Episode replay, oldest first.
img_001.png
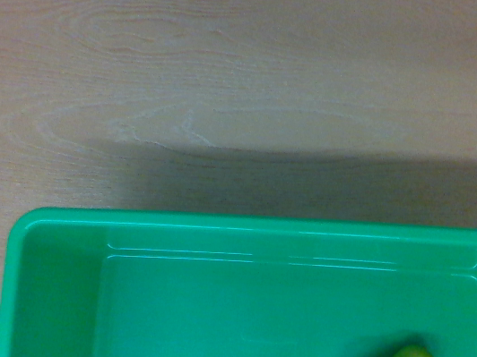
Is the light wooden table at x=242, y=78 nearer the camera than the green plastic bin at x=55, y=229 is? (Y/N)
N
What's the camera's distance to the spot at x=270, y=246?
486 millimetres
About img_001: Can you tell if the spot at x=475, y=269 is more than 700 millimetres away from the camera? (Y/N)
N
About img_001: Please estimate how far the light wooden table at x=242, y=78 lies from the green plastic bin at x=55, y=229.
228 millimetres
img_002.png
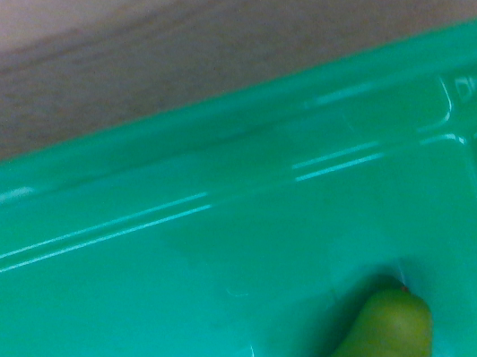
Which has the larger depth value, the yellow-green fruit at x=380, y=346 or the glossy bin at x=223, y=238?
the glossy bin
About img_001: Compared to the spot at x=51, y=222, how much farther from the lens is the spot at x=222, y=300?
114 millimetres
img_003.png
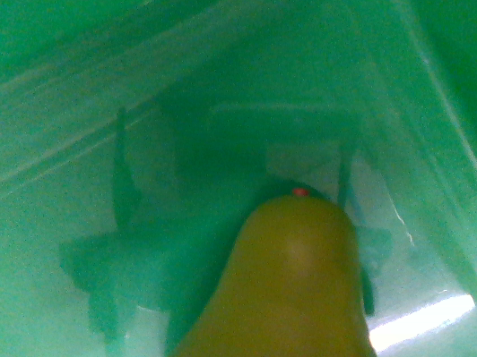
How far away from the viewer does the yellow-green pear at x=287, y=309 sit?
124 millimetres
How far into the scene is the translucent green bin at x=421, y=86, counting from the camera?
160 millimetres
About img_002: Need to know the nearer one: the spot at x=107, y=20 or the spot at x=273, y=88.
the spot at x=273, y=88
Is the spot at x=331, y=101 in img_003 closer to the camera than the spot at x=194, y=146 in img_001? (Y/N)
Y
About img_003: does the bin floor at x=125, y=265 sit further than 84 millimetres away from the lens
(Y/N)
Y
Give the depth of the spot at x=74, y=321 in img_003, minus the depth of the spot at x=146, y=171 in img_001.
-351 millimetres
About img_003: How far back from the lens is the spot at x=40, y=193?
160 millimetres
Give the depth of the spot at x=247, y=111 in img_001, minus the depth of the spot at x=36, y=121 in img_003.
361 millimetres
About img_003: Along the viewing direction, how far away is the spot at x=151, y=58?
157 millimetres
